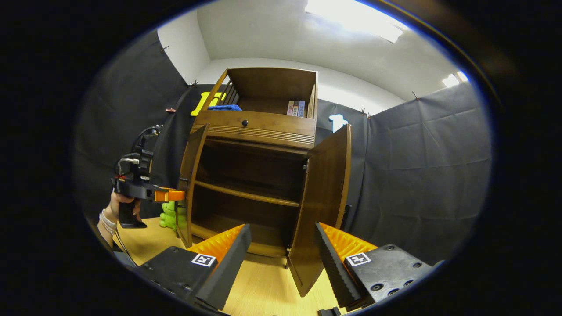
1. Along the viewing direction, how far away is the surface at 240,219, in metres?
~0.815 metres
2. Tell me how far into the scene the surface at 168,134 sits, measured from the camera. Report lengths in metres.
~0.926 metres
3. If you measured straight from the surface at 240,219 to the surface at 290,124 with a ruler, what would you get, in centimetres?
~71.6 centimetres
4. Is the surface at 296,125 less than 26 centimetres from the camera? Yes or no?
No
